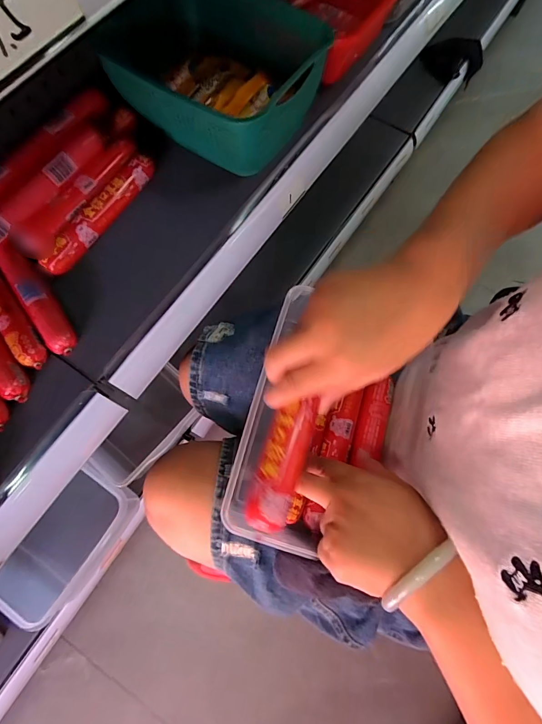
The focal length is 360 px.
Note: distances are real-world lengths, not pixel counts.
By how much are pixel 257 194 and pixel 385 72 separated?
324 millimetres

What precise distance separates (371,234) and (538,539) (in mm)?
1034

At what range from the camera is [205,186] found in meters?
0.47

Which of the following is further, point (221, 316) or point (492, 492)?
point (221, 316)

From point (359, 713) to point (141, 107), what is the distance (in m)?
1.07

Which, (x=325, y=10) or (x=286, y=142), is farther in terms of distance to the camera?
(x=325, y=10)

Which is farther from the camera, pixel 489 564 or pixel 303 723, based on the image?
pixel 303 723

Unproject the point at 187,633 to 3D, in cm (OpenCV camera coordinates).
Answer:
(-16.7, 54.3, 72.9)

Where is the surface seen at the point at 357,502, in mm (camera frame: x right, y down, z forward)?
(67, 108, 282)

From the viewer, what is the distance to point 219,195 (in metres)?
0.48

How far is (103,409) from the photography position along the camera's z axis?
1.267 feet

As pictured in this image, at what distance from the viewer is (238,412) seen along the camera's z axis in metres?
0.44

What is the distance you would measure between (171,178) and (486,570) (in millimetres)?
502

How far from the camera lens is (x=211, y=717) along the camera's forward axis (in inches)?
27.43

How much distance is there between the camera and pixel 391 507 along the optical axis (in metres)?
0.28

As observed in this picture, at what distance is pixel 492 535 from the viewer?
0.20 m

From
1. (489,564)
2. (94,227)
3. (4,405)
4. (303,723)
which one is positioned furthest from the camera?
(303,723)

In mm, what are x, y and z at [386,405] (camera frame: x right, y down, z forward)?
(127, 48, 401)

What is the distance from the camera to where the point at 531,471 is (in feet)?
0.64

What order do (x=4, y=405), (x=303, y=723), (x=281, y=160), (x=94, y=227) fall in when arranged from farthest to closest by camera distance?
1. (x=303, y=723)
2. (x=281, y=160)
3. (x=94, y=227)
4. (x=4, y=405)

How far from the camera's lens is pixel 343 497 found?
28.7 centimetres

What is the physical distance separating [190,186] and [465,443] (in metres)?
0.43

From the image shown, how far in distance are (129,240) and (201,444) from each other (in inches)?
10.87
